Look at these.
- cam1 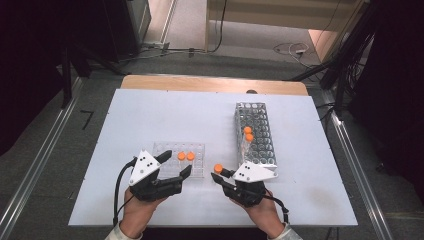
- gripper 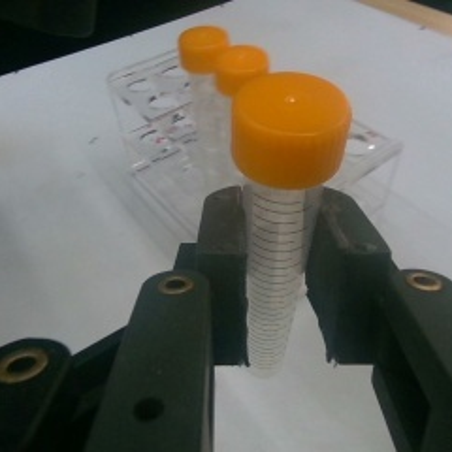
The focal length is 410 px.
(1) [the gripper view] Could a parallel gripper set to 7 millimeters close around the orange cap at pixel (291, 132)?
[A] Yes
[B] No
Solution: B
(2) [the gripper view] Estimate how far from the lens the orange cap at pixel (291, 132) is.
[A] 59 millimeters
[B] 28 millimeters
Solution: A
